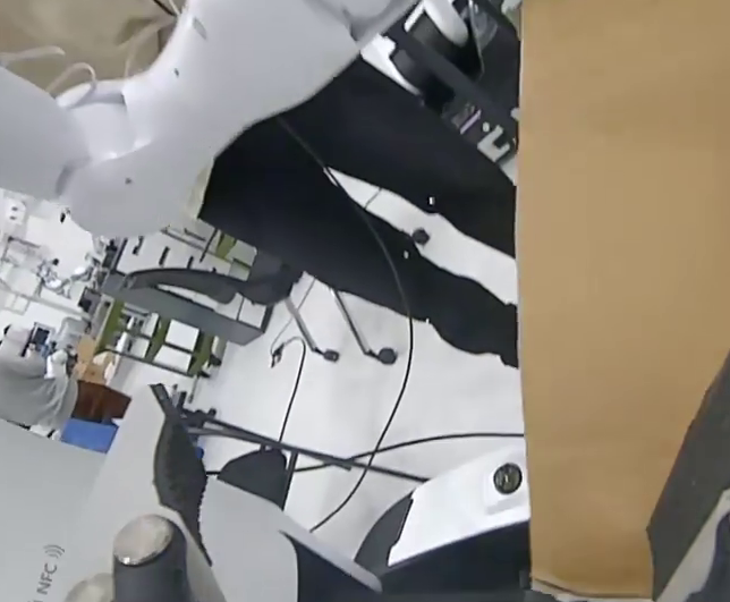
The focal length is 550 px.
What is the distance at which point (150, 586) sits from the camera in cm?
7.5

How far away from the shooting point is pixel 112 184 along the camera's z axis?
0.495m

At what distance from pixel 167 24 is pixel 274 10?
0.370 metres

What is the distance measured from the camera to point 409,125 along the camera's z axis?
0.853 meters

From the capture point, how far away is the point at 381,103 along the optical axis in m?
0.827

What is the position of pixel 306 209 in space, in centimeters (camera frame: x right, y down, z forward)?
(-8.5, -12.0, 80.3)

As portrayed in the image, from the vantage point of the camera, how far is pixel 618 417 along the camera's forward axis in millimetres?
170

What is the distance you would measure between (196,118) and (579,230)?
13.56 inches

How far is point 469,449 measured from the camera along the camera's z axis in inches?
49.87

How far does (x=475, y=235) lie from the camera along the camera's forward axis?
0.980m

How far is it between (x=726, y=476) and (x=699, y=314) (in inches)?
4.07

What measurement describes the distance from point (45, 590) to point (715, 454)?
0.378m

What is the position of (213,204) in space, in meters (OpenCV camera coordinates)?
(-0.201, -0.119, 0.771)

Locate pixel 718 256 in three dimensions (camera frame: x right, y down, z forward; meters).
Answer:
(0.112, -0.013, 0.162)

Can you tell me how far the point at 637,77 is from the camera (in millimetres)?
225

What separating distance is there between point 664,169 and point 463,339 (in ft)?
3.036

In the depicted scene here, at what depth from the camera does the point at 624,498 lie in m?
0.160
